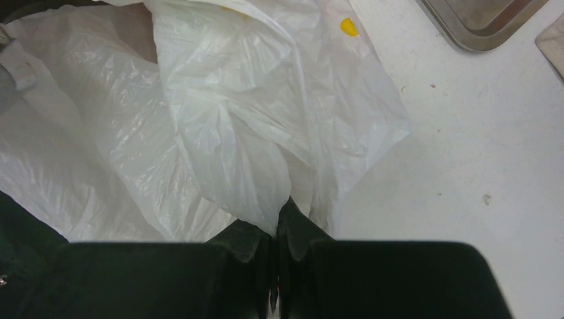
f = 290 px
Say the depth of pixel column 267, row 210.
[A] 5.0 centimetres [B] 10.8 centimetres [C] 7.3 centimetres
B

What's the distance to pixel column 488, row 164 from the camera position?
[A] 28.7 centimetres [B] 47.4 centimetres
A

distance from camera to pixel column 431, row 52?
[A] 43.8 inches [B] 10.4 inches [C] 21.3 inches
B

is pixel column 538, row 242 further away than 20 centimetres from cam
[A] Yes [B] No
A

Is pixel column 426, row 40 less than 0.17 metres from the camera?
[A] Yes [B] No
B

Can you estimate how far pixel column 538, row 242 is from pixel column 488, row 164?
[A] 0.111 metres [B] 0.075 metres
A

